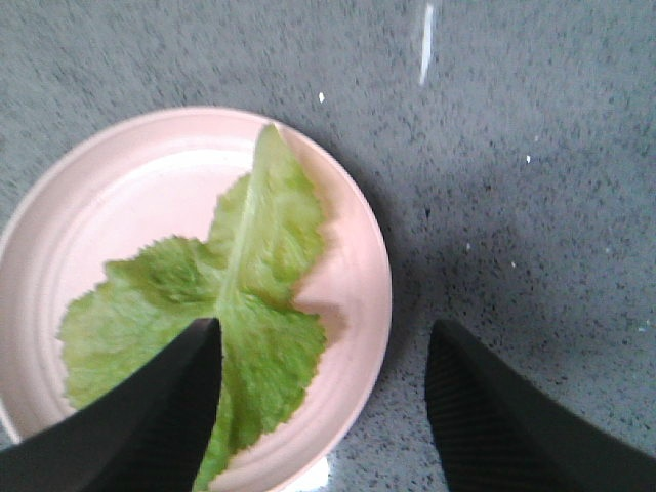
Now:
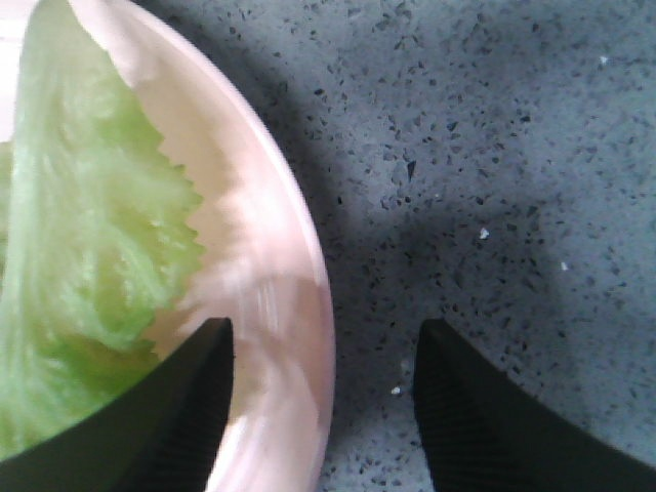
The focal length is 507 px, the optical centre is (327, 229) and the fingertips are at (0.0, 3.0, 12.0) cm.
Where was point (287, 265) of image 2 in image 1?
[363, 258]
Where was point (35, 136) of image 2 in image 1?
[258, 185]
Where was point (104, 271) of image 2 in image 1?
[277, 251]
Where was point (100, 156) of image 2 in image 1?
[285, 195]
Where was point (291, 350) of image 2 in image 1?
[365, 300]
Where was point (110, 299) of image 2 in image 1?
[277, 267]
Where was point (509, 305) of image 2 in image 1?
[484, 285]
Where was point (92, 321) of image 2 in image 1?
[270, 276]
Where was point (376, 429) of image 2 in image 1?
[411, 355]
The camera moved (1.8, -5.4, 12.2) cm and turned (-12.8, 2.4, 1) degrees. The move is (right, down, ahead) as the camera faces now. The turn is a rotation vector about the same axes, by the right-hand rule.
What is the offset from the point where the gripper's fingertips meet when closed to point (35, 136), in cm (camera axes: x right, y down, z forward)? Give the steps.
Same point in image 1: (258, 185)
Lens distortion: small
Without the rotation = (258, 185) rotated by (12.8, -2.4, -1) degrees = (231, 67)
Parallax in x = 231 - 35 = 196 px
Pixels from centre = 231 - 327 = -96 px
Depth = (focal length * move right - pixels from centre * move ahead) / parallax = (507 * 1.8 - (-96) * 12.2) / 196 = (912.6 - (-1171.2)) / 196 = 2083.8 / 196 = 10.6 cm
Right of the camera = (x - centre x) * depth / focal length = (35 - 327) * 10.6 / 507 = -6.1 cm
Down from the camera = (y - centre y) * depth / focal length = (136 - 229) * 10.6 / 507 = -1.9 cm
Offset = (right, down, depth) - fingertips = (-6.1, -1.9, 10.6) - (0.0, 3.0, 12.0) = (-6.1, -4.9, -1.4) cm
Between the fingers? no
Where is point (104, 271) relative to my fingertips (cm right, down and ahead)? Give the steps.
Same point in image 1: (277, 251)
Lens distortion: small
Without the rotation = (277, 251) rotated by (12.8, -2.4, -1) degrees = (254, 138)
Parallax in x = 254 - 104 = 150 px
Pixels from centre = 254 - 327 = -73 px
Depth = (focal length * move right - pixels from centre * move ahead) / parallax = (507 * 1.8 - (-73) * 12.2) / 150 = (912.6 - (-890.6)) / 150 = 1803.2 / 150 = 12.0 cm
Right of the camera = (x - centre x) * depth / focal length = (104 - 327) * 12.0 / 507 = -5.3 cm
Down from the camera = (y - centre y) * depth / focal length = (271 - 229) * 12.0 / 507 = 1.0 cm
Offset = (right, down, depth) - fingertips = (-5.3, 1.0, 12.0) - (0.0, 3.0, 12.0) = (-5.3, -2.0, 0.0) cm
Between the fingers? no
